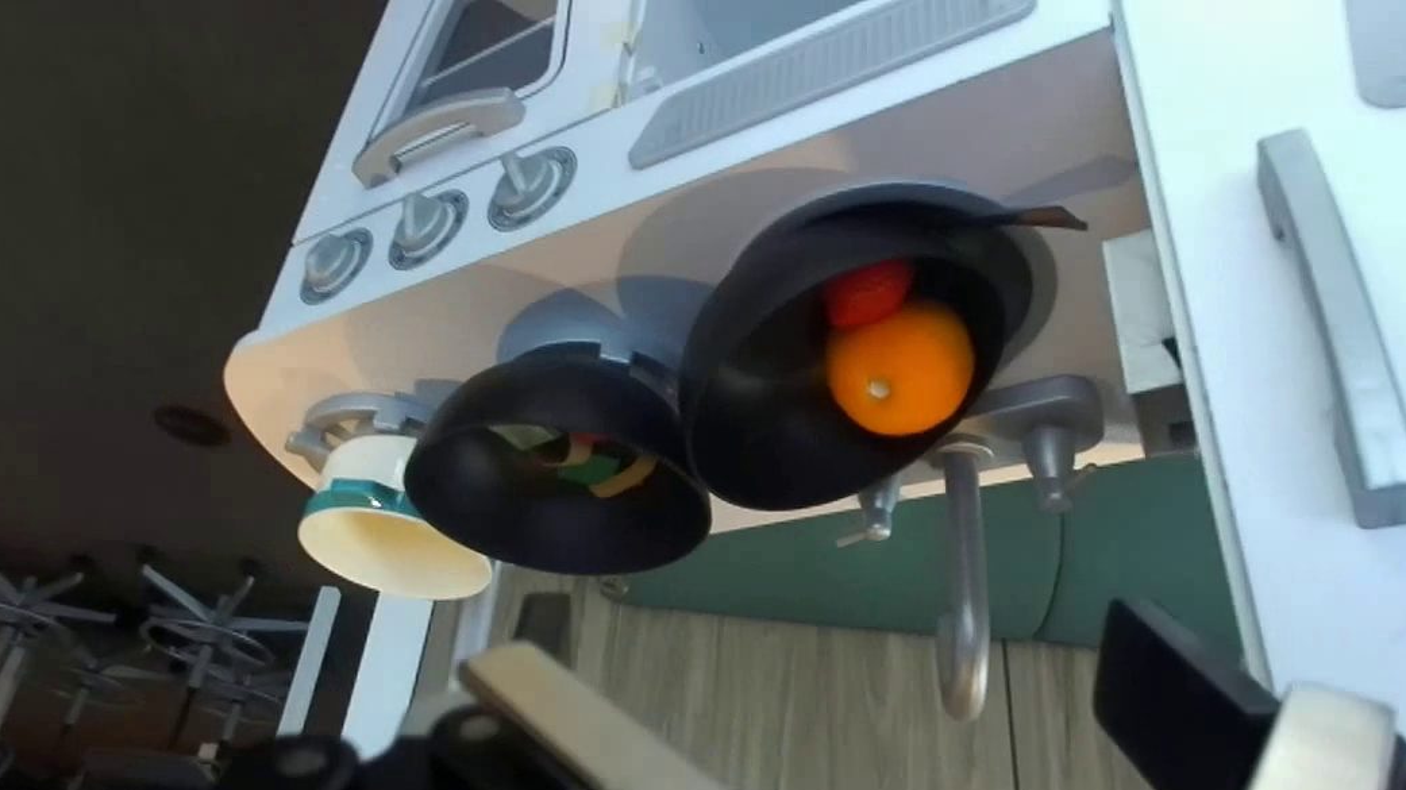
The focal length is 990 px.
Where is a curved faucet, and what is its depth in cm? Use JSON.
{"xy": [966, 596], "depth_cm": 52.5}
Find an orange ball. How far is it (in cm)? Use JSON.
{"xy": [904, 367], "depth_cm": 49.1}
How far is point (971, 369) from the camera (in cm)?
50.4
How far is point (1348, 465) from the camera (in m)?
0.24
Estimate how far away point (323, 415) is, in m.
0.64
